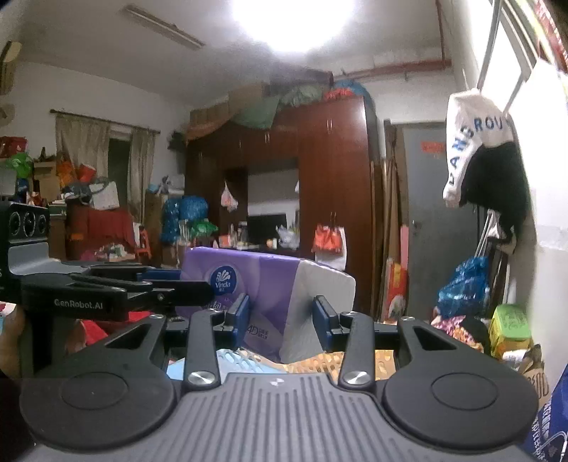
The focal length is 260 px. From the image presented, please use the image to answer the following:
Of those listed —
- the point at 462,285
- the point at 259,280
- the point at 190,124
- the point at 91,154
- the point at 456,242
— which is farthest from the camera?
the point at 190,124

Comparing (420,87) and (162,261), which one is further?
(162,261)

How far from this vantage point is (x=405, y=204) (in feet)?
8.26

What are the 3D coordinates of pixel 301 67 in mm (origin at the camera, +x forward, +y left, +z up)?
(2744, -231, 2069)

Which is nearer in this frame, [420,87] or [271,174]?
[420,87]

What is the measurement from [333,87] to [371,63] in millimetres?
645

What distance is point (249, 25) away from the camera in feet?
7.35

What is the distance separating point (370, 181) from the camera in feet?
7.76

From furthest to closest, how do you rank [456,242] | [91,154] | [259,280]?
[91,154]
[456,242]
[259,280]

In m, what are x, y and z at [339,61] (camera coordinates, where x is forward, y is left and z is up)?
(2.748, -0.712, 2.222)

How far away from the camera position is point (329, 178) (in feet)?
8.46

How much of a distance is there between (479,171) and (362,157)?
4.966 feet

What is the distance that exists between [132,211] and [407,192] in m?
3.56

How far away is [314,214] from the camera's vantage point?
2.69 metres

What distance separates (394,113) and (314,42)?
4.132 feet

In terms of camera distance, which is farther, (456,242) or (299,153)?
(299,153)

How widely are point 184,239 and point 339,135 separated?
2207 millimetres

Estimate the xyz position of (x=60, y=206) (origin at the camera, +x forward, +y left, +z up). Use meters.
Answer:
(2.153, 2.440, 0.350)

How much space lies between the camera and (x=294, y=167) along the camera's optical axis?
122.43 inches

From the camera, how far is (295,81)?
2.76m

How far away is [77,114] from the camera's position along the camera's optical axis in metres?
2.54

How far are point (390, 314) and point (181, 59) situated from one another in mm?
3985

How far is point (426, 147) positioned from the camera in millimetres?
2292
